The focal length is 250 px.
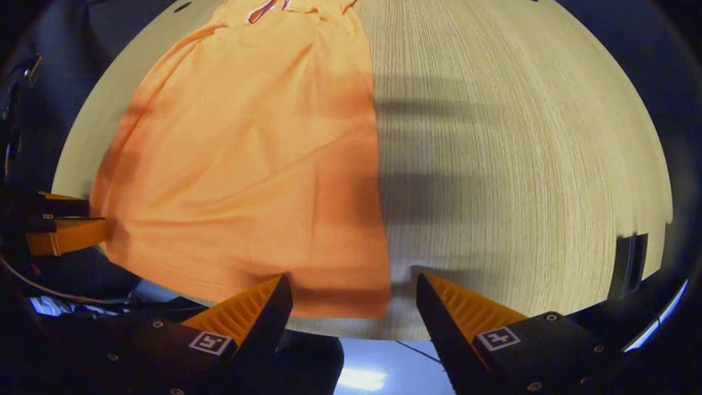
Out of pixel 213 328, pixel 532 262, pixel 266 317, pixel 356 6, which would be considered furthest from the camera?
pixel 356 6

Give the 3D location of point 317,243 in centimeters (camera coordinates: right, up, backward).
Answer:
(-2.1, -3.3, -15.4)

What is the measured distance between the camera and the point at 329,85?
0.182 m

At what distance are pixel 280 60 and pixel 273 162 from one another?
0.124 metres

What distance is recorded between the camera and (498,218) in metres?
0.149

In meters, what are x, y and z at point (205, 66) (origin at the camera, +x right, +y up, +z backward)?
(-0.168, 0.165, -0.211)

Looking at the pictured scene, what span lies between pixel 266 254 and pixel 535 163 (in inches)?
8.38

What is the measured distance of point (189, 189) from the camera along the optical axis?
17.0 cm

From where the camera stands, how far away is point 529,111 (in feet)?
0.543

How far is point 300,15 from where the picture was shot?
0.721 feet

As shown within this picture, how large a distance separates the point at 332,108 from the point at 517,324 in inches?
7.46

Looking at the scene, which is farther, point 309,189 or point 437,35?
point 437,35

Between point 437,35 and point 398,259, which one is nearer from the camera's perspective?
point 398,259

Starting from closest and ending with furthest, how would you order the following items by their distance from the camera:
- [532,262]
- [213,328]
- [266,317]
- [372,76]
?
[213,328] < [266,317] < [532,262] < [372,76]

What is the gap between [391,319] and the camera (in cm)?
14.4

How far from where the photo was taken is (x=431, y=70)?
7.25 inches

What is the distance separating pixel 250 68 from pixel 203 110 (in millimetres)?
67

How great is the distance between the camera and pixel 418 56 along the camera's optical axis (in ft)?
0.624

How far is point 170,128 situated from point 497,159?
29.4cm

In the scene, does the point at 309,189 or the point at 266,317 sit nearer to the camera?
the point at 266,317

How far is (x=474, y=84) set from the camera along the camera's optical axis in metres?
0.177

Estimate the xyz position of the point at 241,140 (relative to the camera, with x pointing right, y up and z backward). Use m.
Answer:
(-0.087, 0.050, -0.177)

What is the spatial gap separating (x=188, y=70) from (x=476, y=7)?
1.321 ft
